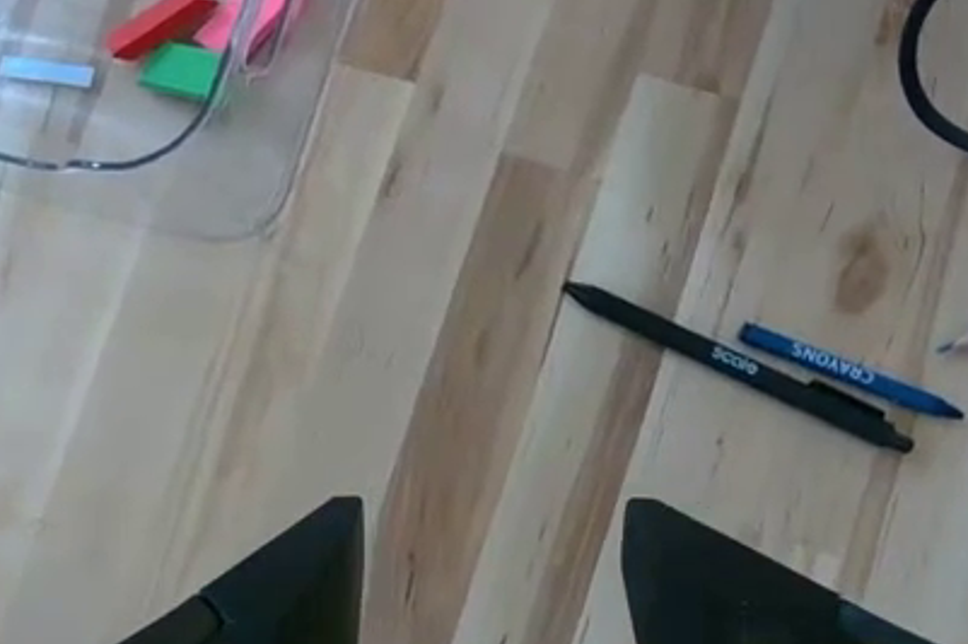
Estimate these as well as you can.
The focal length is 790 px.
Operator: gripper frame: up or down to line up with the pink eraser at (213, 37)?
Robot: up
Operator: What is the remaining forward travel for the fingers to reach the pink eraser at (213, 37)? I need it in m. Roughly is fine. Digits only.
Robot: 0.27
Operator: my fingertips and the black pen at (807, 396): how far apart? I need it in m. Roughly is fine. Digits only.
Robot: 0.23
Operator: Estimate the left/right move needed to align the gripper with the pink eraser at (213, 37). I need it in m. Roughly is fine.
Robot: left: 0.11
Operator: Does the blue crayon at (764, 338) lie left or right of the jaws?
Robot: right
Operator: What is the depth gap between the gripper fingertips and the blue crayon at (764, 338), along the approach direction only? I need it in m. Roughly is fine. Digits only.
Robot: 0.20
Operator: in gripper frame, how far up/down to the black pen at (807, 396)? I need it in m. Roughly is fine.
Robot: down: 0.04
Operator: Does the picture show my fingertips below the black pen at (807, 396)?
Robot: yes
